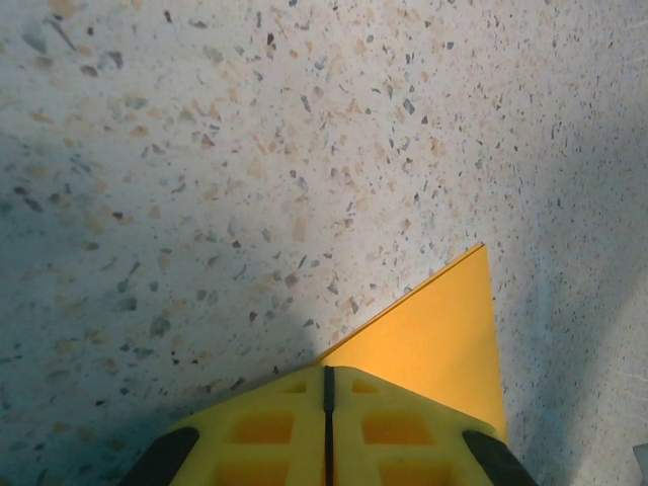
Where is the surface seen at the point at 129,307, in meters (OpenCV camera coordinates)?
(-0.034, 0.011, 0.067)

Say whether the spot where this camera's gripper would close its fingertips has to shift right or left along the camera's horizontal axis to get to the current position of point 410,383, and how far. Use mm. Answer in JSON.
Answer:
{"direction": "right", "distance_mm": 25}

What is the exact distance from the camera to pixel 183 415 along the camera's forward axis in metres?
0.075

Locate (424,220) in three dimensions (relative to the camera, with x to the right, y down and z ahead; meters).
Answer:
(0.030, -0.007, 0.118)

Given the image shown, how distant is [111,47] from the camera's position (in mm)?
63

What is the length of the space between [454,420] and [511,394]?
4.76 inches

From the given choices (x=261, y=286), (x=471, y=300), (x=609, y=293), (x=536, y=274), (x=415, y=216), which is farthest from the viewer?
(x=609, y=293)

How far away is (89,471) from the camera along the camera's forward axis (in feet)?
0.214

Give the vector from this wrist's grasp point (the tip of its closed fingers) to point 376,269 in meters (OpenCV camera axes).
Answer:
(0.013, -0.027, 0.013)

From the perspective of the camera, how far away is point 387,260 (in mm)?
108

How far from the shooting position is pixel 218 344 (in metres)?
0.078

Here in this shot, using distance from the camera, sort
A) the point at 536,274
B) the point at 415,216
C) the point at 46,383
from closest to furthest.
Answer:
the point at 46,383 < the point at 415,216 < the point at 536,274

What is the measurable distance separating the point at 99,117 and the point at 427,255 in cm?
9.2

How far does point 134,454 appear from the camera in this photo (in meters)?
0.070

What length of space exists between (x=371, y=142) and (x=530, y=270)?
0.107 metres

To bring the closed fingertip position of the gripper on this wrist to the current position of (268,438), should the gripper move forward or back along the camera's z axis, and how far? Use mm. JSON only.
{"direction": "back", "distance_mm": 22}

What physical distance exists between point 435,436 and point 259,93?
70 millimetres

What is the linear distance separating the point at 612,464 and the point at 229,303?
326mm

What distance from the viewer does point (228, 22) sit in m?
0.075

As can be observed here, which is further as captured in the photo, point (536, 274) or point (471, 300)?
point (536, 274)

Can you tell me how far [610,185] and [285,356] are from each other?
0.229m

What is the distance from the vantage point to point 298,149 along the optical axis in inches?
3.42

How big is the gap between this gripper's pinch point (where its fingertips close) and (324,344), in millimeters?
10

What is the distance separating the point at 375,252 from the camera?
0.105 meters

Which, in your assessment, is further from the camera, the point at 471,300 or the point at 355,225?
the point at 471,300

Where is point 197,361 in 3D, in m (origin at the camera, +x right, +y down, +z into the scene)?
(-0.024, 0.023, 0.076)
